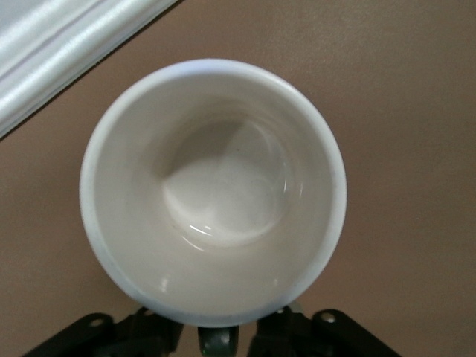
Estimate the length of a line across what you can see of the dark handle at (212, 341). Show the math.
Real size ≈ 1.6 cm
Edge pixels: (198, 341), (238, 341)
Apparent size = 238 - 198 = 40 px
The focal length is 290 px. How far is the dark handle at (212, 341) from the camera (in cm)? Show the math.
Depth = focal length * real size / apparent size = 290 * 1.6 / 40 = 11.6 cm
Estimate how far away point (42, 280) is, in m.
0.195
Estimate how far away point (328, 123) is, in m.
0.187
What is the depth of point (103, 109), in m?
0.190
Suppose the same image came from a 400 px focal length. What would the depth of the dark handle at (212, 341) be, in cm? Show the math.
Depth = focal length * real size / apparent size = 400 * 1.6 / 40 = 16.0 cm
